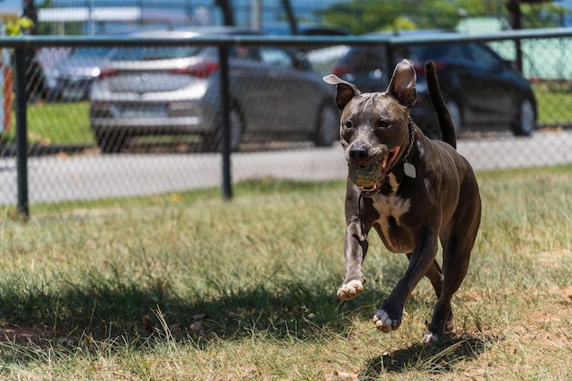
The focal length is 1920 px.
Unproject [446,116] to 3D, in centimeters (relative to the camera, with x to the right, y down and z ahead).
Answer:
(79, -36, 945)

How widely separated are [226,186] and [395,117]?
10613 millimetres

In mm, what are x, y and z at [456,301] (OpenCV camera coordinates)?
(864, 565, 9727)

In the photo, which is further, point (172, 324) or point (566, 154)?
point (566, 154)

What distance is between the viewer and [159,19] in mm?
43656

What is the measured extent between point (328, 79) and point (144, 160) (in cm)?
1112

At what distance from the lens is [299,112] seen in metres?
22.2

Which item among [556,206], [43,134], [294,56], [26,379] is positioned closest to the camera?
[26,379]

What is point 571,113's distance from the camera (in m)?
18.1

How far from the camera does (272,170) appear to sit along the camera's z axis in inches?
839

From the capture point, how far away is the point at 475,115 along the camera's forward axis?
20.9 m

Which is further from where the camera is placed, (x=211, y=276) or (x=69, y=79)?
(x=69, y=79)

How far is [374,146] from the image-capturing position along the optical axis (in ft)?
24.4

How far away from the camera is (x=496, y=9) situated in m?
42.8

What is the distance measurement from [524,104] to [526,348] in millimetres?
11205

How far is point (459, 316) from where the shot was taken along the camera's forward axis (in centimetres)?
923

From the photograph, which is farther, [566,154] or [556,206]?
[566,154]

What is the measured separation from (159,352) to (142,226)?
637 centimetres

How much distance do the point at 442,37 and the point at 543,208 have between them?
4.54 m

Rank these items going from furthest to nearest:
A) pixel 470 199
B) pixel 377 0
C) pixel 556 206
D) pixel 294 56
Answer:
pixel 377 0
pixel 294 56
pixel 556 206
pixel 470 199

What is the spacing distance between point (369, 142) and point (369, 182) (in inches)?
6.2

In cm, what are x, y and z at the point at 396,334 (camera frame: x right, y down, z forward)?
(51, 66, 882)

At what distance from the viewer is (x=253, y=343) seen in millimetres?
8484
